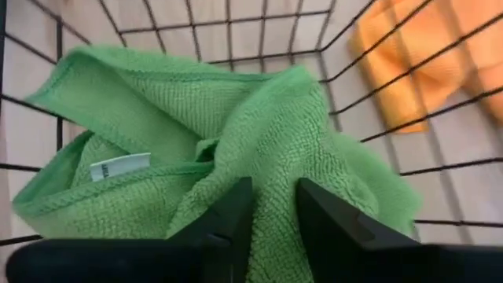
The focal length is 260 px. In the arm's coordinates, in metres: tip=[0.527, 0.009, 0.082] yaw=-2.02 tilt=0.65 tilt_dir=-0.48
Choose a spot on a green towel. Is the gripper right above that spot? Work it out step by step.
Green towel: pixel (274, 170)
Spot straight below the gripper: (278, 186)
Error right in the image ≈ -0.003 m
Error up in the image ≈ 0.004 m
Image right, in the arm's axes = (cos(yaw), sin(yaw)) = (cos(-2.02), sin(-2.02)) = (-0.434, -0.901)
Image up, in the arm's axes = (-sin(yaw), cos(yaw)) = (0.901, -0.434)
Move = error right * image right + error up * image up = -0.003 * (-0.434, -0.901) + 0.004 * (0.901, -0.434) = (0.005, 0.001) m
Target = tip + move = (0.527, 0.009) + (0.005, 0.001) = (0.532, 0.010) m
Distance to move = sqrt(0.005^2 + 0.001^2) = 0.005 m
Lined up (within 0.02 m)? 0.005 < 0.02, so yes
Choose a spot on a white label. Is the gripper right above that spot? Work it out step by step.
White label: pixel (119, 167)
Spot straight below the gripper: (278, 186)
Error right in the image ≈ -0.071 m
Error up in the image ≈ 0.008 m
Image right, in the arm's axes = (cos(yaw), sin(yaw)) = (cos(-2.02), sin(-2.02)) = (-0.434, -0.901)
Image up, in the arm's axes = (-sin(yaw), cos(yaw)) = (0.901, -0.434)
Move = error right * image right + error up * image up = -0.071 * (-0.434, -0.901) + 0.008 * (0.901, -0.434) = (0.038, 0.060) m
Target = tip + move = (0.527, 0.009) + (0.038, 0.060) = (0.565, 0.069) m
Distance to move = sqrt(0.038^2 + 0.060^2) = 0.071 m
Lined up (within 0.02 m)? 0.071 >= 0.02, so no
